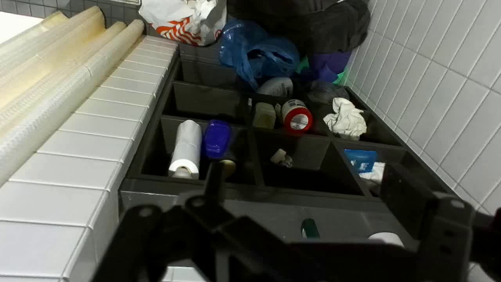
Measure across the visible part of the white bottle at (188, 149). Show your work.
Physical size ≈ 6.1 cm
Opposite edges: (174, 148), (200, 150)
Size in pixels = √((200 - 174)² + (150 - 148)²) = 26 px
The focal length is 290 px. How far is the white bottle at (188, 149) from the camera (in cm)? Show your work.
Depth = focal length · physical size / size in pixels = 290 · 6.1 / 26 = 68.0 cm
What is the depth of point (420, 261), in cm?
7.6
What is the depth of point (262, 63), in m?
1.122
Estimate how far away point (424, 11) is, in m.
0.923
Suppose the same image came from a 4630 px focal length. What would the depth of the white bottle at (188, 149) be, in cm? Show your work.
Depth = focal length · physical size / size in pixels = 4630 · 6.1 / 26 = 1086.3 cm
